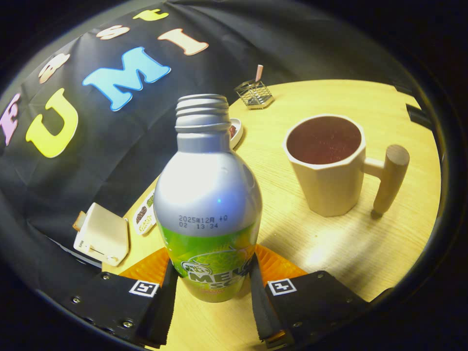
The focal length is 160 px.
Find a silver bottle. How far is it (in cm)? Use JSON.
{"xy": [207, 194], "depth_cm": 7.2}
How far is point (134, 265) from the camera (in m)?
0.093
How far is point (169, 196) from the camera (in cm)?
7.6
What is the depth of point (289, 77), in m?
0.599
